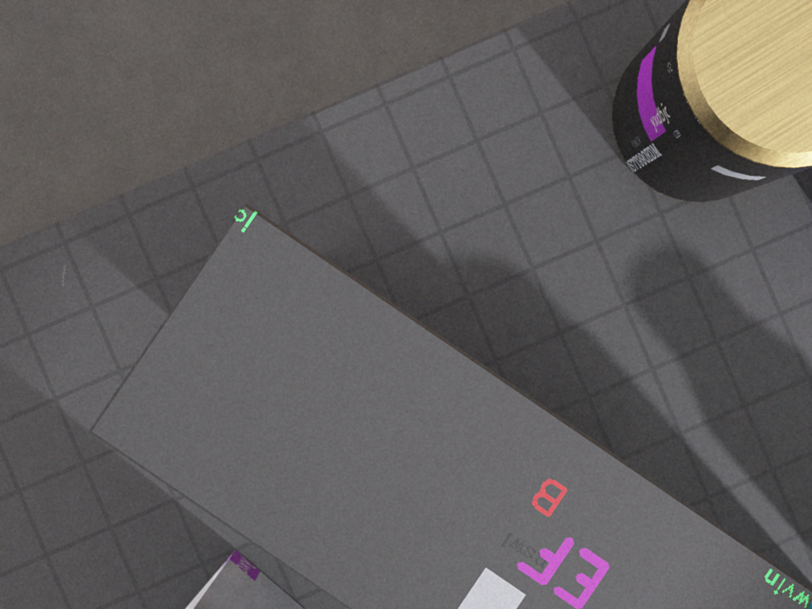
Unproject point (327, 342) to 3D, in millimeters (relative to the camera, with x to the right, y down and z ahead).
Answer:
(-18, 9, 227)

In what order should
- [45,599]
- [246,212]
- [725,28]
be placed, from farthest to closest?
[45,599]
[725,28]
[246,212]

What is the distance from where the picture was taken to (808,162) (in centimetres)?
32.1

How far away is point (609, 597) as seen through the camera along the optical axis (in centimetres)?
22.6

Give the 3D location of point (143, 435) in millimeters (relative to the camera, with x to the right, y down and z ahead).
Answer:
(-60, 30, 227)

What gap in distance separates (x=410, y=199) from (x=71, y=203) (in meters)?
0.794

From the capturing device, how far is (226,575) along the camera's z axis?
391mm

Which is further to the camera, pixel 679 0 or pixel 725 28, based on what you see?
pixel 679 0

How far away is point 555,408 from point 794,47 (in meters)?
0.178

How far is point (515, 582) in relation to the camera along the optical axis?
8.92 inches

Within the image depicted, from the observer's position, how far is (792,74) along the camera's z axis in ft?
1.044

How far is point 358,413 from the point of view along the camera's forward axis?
0.744 feet

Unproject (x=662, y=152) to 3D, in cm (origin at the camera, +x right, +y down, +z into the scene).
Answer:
(9.7, -5.7, 37.4)

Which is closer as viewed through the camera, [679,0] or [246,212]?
[246,212]

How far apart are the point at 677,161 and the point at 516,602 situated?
201mm

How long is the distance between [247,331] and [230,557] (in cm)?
21.2

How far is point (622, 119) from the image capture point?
0.406 metres

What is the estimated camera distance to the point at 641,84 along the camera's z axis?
37.2 cm

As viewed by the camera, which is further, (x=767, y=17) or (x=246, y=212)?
(x=767, y=17)

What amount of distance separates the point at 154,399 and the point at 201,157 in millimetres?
932

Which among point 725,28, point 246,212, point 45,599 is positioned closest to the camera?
point 246,212

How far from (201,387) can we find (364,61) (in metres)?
0.943

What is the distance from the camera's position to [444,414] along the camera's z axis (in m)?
0.227
